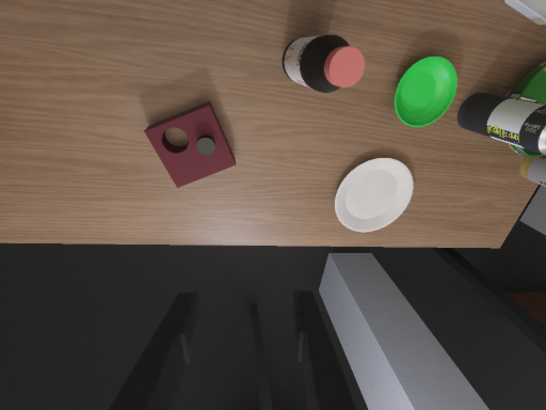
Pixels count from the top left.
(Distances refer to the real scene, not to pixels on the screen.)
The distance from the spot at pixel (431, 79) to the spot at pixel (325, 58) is 233 millimetres.
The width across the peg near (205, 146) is 22 millimetres.
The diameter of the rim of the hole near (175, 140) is 32 millimetres.
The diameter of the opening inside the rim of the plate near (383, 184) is 128 millimetres.
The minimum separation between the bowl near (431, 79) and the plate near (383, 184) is 53 millimetres.
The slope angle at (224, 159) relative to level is 0°.
